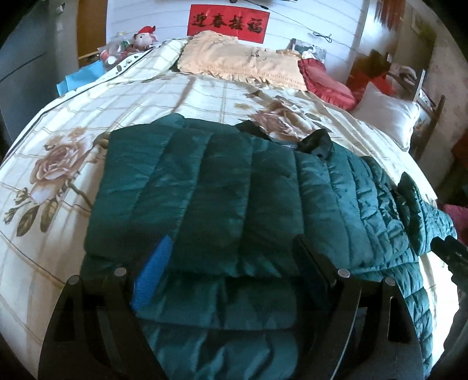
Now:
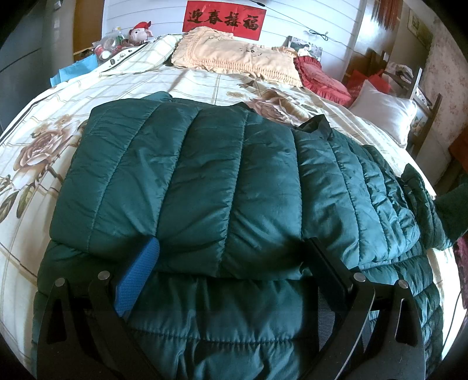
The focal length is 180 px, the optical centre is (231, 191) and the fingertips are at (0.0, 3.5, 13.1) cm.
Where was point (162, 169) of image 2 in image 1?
[183, 191]
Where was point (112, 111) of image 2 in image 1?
[133, 138]
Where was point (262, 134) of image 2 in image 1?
[267, 162]
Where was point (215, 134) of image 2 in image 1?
[228, 162]
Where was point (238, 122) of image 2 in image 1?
[246, 151]
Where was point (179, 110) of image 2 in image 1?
[193, 137]
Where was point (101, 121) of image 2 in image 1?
[124, 149]
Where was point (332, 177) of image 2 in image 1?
[326, 196]
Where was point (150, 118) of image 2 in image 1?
[169, 146]
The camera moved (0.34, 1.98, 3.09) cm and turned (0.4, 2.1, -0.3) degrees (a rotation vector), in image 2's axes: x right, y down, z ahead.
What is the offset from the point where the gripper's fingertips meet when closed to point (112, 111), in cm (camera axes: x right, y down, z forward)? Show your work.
Match in image 1: (133, 138)
Lens distortion: too large to triangulate
Estimated depth ~ 14.7 cm
Right of the camera ~ -12.7 cm
Down from the camera ~ -8.6 cm
Offset = (right, down, depth) - fingertips = (-12.7, -8.6, 14.7) - (0.0, 3.5, 13.1) = (-12.7, -12.1, 1.6) cm
Between the fingers? no
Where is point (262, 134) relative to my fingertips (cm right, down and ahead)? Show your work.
Match in image 1: (267, 162)
Lens distortion: small
Without the rotation = (267, 162) rotated by (-0.4, -2.1, 0.3) degrees = (260, 164)
Parallax in y = 164 - 134 = 30 px
Pixels from centre = 164 - 191 = -27 px
Depth = (focal length * move down - pixels from centre * move ahead) / parallax = (180 * 1.98 - (-27) * 3.09) / 30 = (356.4 - (-83.43)) / 30 = 439.83 / 30 = 14.7 cm
Right of the camera ~ 2.6 cm
Down from the camera ~ -4.8 cm
Offset = (right, down, depth) - fingertips = (2.6, -4.8, 14.7) - (0.0, 3.5, 13.1) = (2.6, -8.3, 1.6) cm
Between the fingers? no
